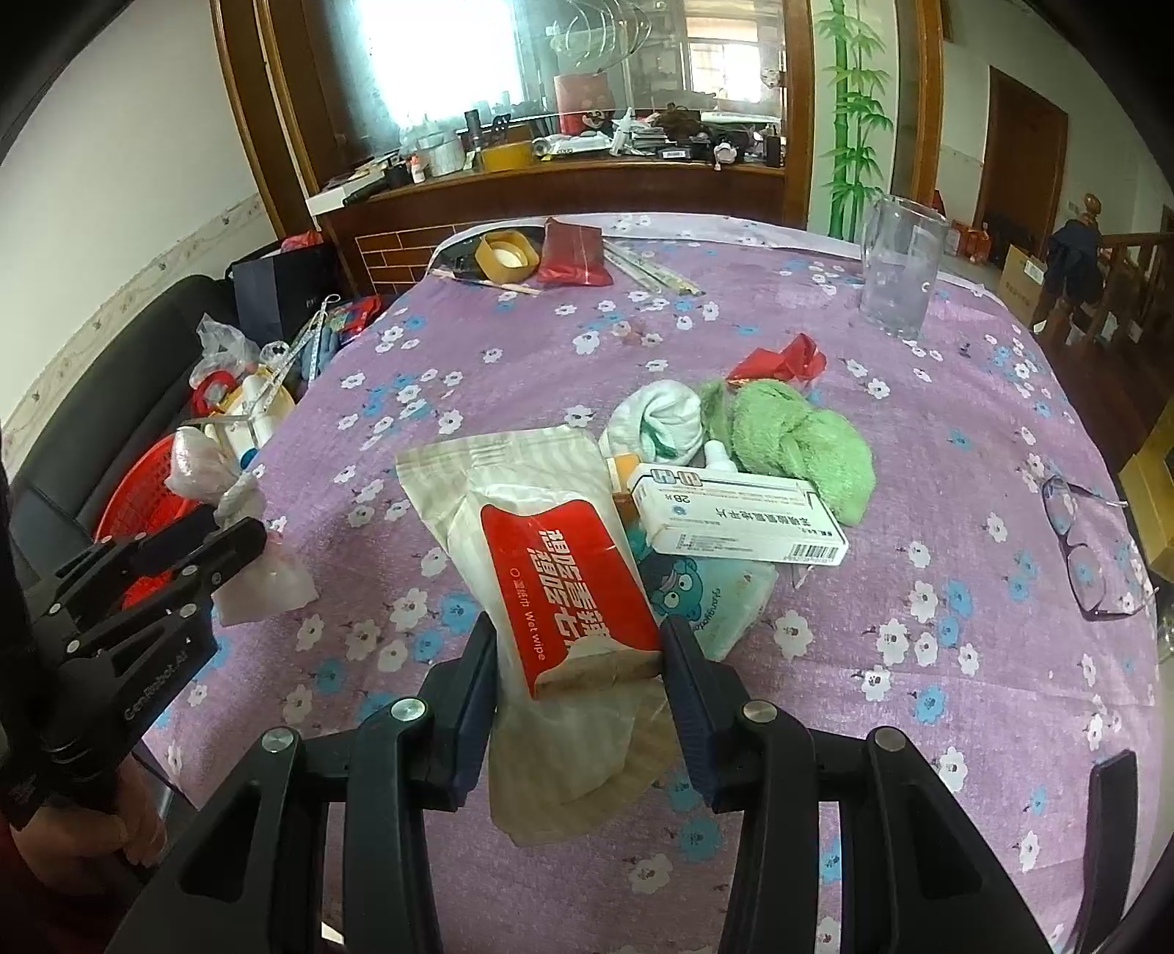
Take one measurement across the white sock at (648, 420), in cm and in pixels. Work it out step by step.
Physical size: about 5.8 cm
Endpoints: (609, 417), (702, 425)
Size in the image = sqrt((702 - 609)^2 + (425 - 417)^2) = 93 px
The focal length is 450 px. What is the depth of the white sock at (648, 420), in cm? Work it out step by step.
Distance from the camera = focal length * physical size / size in the image = 450 * 5.8 / 93 = 28.1 cm
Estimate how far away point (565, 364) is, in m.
0.375
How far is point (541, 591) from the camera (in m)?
0.110
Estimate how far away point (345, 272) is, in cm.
110.3
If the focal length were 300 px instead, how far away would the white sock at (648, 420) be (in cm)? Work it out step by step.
Distance from the camera = focal length * physical size / size in the image = 300 * 5.8 / 93 = 18.7 cm
